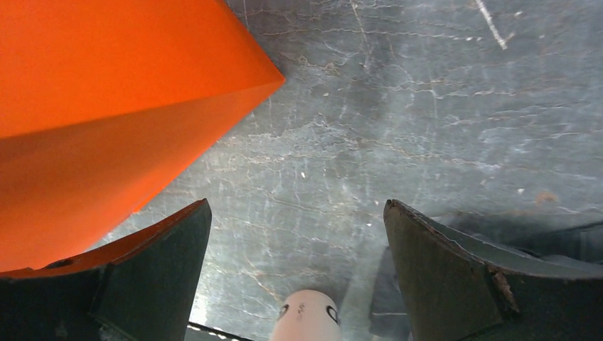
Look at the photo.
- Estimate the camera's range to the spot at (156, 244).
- I'd estimate 9 centimetres.
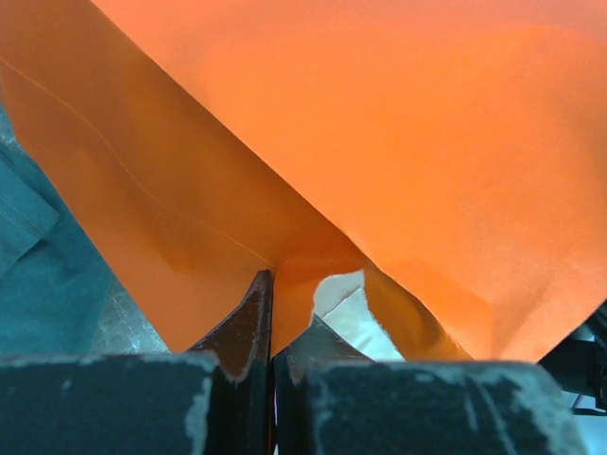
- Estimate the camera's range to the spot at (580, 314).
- I'd estimate 10 centimetres.
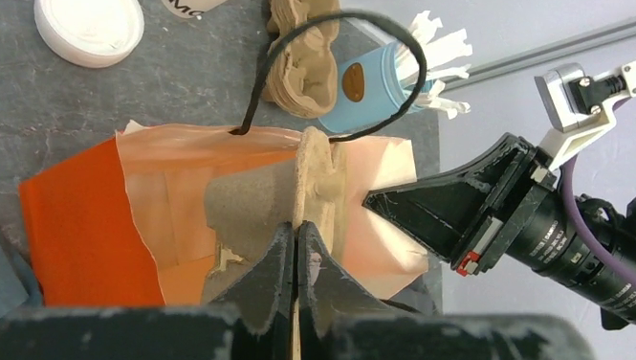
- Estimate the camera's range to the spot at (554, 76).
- I'd estimate 27 centimetres.
